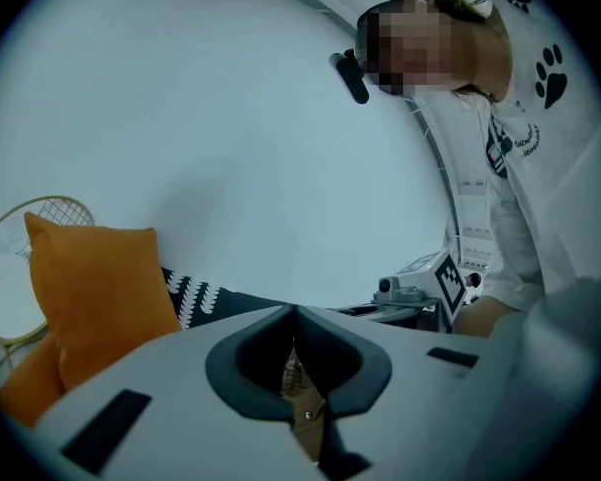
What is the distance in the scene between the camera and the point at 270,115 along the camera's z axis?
1.926ft

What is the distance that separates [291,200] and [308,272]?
0.40 meters

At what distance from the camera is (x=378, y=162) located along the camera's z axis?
102.5 cm

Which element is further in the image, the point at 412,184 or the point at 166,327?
the point at 412,184

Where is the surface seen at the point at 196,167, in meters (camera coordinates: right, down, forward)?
(-0.401, -0.283, 0.477)

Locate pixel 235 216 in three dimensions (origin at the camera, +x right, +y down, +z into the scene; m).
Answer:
(-0.268, -0.099, 0.590)

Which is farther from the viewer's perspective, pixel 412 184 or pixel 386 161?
pixel 412 184

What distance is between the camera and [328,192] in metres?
0.82

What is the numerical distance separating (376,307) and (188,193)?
659mm

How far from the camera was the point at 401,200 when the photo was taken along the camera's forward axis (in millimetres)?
1259

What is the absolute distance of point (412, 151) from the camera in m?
1.32

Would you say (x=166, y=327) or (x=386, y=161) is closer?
(x=166, y=327)

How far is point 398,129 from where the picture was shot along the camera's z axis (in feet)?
3.76

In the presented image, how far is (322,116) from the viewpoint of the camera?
2.401 feet

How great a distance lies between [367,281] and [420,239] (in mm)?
1143

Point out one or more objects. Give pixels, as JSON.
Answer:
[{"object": "thin tan strap", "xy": [303, 424]}]

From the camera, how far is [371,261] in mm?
1123

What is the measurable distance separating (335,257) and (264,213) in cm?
50.7
